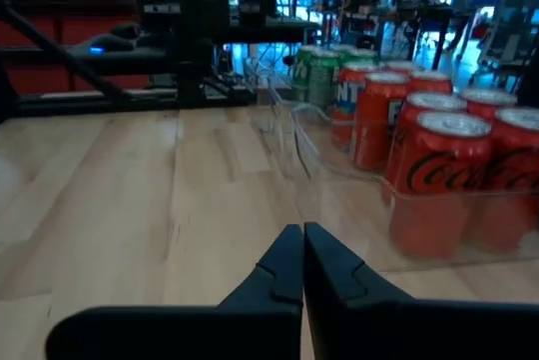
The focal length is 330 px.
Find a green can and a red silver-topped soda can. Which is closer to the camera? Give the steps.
Green can: pixel (324, 66), depth ≈ 55.3 cm
Red silver-topped soda can: pixel (486, 100), depth ≈ 32.3 cm
Compare the depths: 32.3 < 55.3
Closer to the camera: red silver-topped soda can
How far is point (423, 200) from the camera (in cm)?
26.8
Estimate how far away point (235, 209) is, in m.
0.375
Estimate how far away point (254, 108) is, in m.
0.713
